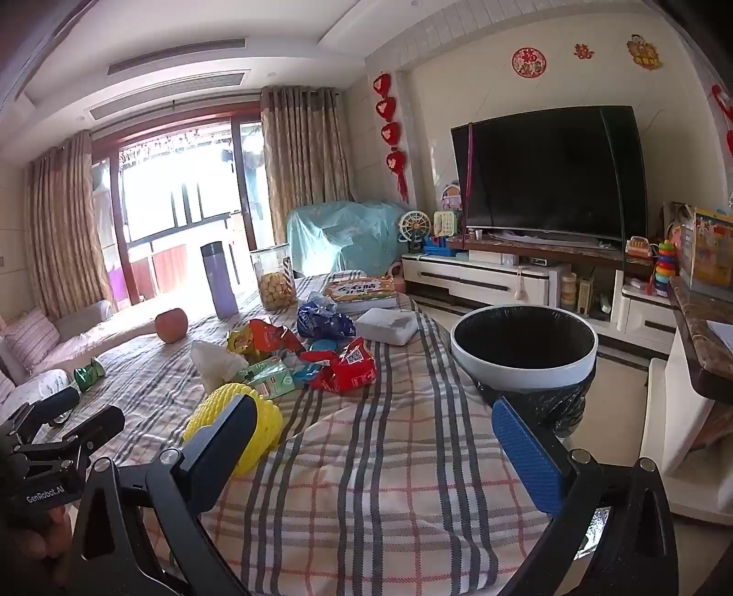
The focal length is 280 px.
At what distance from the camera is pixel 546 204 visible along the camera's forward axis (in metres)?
1.25

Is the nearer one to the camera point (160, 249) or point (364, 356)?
point (364, 356)

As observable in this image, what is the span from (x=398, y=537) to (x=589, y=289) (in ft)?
4.78

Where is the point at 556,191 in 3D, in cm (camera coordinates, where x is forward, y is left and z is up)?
(116.4, -98.2, 65.5)

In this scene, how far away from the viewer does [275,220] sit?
250.9 centimetres

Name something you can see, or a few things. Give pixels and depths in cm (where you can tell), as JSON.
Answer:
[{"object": "white trash bin", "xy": [525, 362]}, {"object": "blue wrapper", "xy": [323, 318], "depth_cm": 41.5}, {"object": "dark television", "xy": [550, 169], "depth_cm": 114.0}, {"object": "red wrapper", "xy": [348, 369], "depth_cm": 28.9}, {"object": "orange-and-yellow wrapper", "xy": [259, 341], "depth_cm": 38.0}]

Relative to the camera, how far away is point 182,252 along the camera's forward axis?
10.550 feet

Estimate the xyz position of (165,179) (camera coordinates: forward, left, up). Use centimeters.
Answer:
(274.8, 283.5, 185.1)

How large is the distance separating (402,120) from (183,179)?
3.06 m

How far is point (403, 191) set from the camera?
2257 mm

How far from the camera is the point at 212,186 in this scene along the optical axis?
326.3 centimetres

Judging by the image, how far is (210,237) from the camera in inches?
137.07

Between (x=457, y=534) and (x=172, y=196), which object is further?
(x=172, y=196)

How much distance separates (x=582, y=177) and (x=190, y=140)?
12.107ft

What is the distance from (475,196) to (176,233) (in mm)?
3776

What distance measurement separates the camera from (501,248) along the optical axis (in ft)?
4.74

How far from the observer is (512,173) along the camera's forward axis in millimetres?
1346

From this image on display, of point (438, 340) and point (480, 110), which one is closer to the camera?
point (438, 340)
